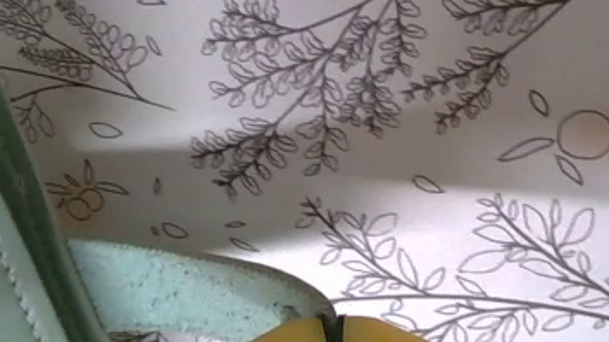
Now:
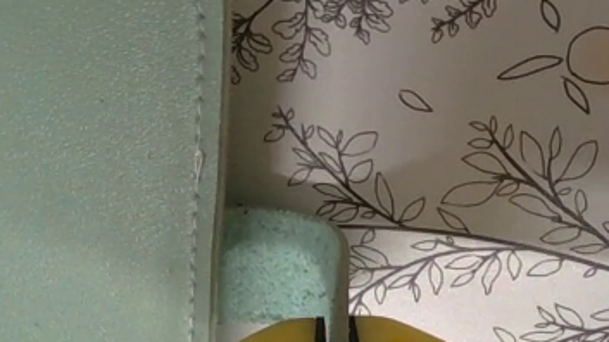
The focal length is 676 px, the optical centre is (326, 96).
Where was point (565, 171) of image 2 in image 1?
[566, 237]
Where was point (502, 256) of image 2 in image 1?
[519, 315]
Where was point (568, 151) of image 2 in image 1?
[567, 218]
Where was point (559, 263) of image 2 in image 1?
[570, 317]
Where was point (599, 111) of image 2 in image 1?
[591, 182]
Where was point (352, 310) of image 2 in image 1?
out of view
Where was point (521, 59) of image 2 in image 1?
[518, 142]
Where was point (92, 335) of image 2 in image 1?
out of view
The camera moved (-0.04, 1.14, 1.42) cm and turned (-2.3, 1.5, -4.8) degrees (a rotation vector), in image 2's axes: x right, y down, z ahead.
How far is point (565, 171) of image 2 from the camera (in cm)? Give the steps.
In image 1: (566, 237)
Lens distortion: small
Without the rotation = (566, 237) rotated by (2.3, -1.5, 4.8) degrees = (533, 226)
Disparity in y = 226 − 171 = 55 px
Pixels from centre = 226 − 96 = 130 px
Depth = (focal length × move down − pixels from centre × move ahead) / disparity = (676 × 1.14 − 130 × 1.42) / 55 = (770.64 − 184.6) / 55 = 586.04 / 55 = 10.7 cm
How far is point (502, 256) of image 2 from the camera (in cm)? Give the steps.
In image 1: (519, 315)
Lens distortion: small
Without the rotation = (519, 315) rotated by (2.3, -1.5, 4.8) degrees = (480, 298)
Disparity in y = 298 − 256 = 42 px
Pixels from centre = 298 − 96 = 202 px
Depth = (focal length × move down − pixels from centre × move ahead) / disparity = (676 × 1.14 − 202 × 1.42) / 42 = (770.64 − 286.84) / 42 = 483.8 / 42 = 11.5 cm
